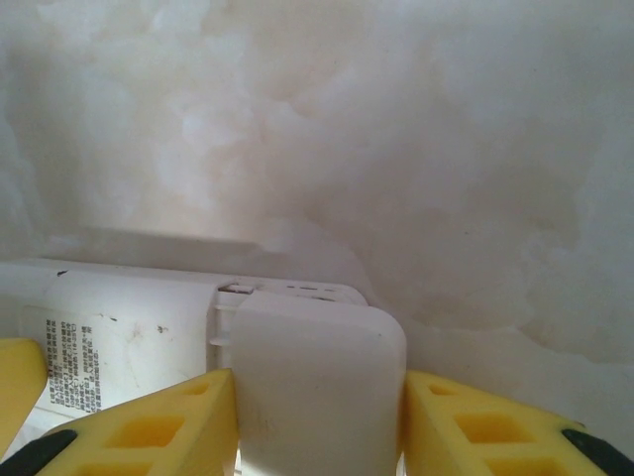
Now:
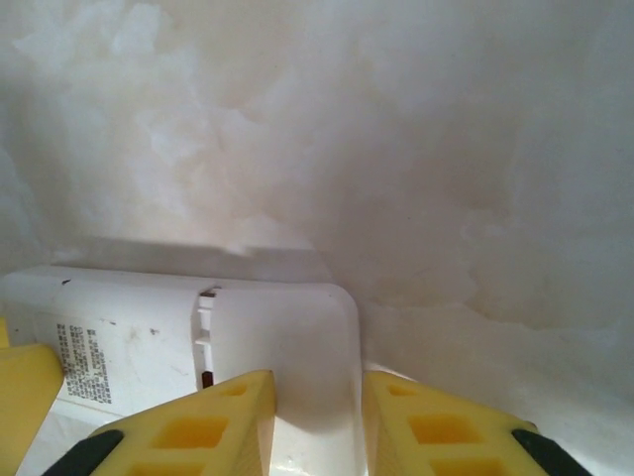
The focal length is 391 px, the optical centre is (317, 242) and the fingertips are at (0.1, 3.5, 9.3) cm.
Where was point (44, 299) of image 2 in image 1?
[34, 292]
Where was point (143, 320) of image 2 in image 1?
[149, 317]
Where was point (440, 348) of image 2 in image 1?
[487, 375]
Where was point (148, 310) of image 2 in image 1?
[156, 306]
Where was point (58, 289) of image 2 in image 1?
[52, 280]
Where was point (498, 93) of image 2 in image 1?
[578, 111]
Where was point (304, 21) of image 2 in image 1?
[372, 19]
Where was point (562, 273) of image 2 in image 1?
[630, 305]
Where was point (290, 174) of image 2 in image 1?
[338, 175]
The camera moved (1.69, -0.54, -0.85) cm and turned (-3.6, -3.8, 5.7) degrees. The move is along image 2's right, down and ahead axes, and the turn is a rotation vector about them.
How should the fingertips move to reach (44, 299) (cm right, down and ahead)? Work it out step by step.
In image 1: (34, 292)
Lens distortion: small
Without the rotation = (34, 292) rotated by (3.6, 3.8, -5.7) degrees = (78, 291)
Parallax in x = 78 - 44 = 34 px
Pixels from centre = 78 - 317 = -239 px
Depth = (focal length · move right - pixels from centre · move ahead) / parallax = (391 · 1.69 - (-239) · (-0.85)) / 34 = (660.79 - 203.15) / 34 = 457.64 / 34 = 13.5 cm
Right of the camera ≈ -9.6 cm
Down from the camera ≈ 2.0 cm
Offset = (right, down, depth) - fingertips = (-9.6, 2.0, 13.5) - (0.1, 3.5, 9.3) = (-9.7, -1.5, 4.2) cm
Is that point where the fingertips would close? no
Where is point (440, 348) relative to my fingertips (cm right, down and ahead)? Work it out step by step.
In image 1: (487, 375)
Lens distortion: small
Without the rotation = (487, 375) rotated by (3.6, 3.8, -5.7) degrees = (527, 333)
Parallax in x = 527 - 440 = 87 px
Pixels from centre = 527 - 317 = 210 px
Depth = (focal length · move right - pixels from centre · move ahead) / parallax = (391 · 1.69 - 210 · (-0.85)) / 87 = (660.79 - (-178.5)) / 87 = 839.29 / 87 = 9.6 cm
Right of the camera = (x - centre x) · depth / focal length = (440 - 317) · 9.6 / 391 = 3.0 cm
Down from the camera = (y - centre y) · depth / focal length = (348 - 242) · 9.6 / 391 = 2.6 cm
Offset = (right, down, depth) - fingertips = (3.0, 2.6, 9.6) - (0.1, 3.5, 9.3) = (2.9, -0.9, 0.3) cm
Is that point where the fingertips would close? maybe
